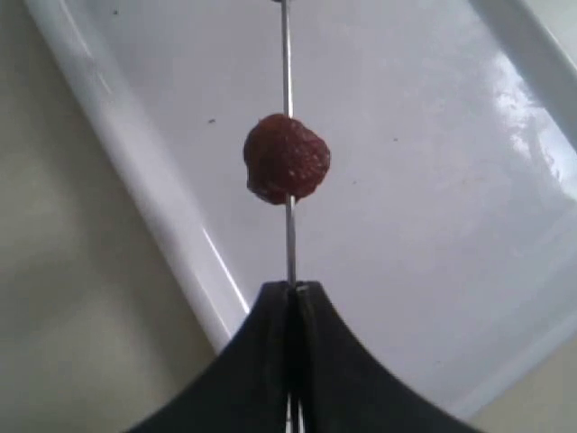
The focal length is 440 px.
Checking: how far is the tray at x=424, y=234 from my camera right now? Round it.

~18 cm

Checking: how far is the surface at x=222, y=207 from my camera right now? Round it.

~17 cm

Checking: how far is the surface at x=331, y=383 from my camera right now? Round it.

~7 cm

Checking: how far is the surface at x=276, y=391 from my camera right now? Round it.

~7 cm

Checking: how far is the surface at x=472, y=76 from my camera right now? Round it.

~20 cm

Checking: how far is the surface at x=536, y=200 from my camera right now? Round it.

~19 cm

